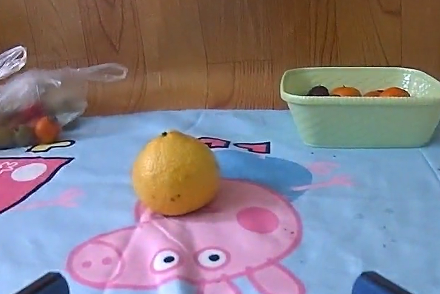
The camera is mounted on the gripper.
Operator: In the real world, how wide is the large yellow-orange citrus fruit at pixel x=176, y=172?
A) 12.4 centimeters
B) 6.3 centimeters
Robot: B
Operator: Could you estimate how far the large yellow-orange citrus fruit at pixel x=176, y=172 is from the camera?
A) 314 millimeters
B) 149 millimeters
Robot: A
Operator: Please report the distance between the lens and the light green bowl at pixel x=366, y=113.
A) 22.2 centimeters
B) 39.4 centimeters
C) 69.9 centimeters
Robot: B
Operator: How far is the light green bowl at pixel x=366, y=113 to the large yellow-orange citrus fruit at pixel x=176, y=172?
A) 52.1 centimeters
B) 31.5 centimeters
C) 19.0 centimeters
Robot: C
